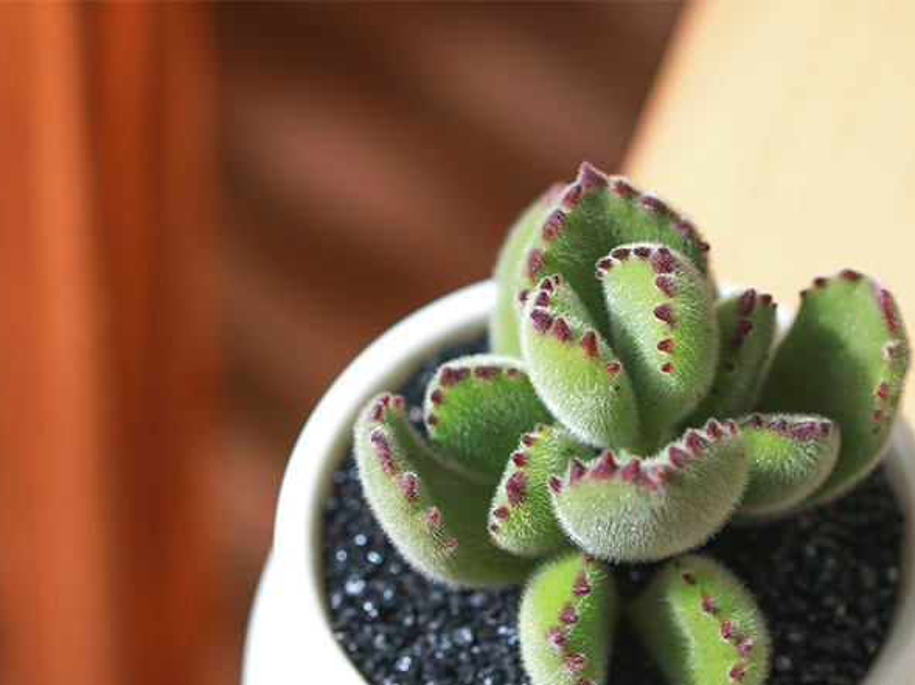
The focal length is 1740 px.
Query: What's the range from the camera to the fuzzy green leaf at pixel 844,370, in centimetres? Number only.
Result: 18.2
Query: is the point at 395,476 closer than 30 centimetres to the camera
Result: Yes
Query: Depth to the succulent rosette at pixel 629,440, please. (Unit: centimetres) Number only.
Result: 17.4
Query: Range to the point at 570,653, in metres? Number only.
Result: 0.168
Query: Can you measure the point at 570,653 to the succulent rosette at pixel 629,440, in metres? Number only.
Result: 0.022
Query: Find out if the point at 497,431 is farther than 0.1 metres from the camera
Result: Yes
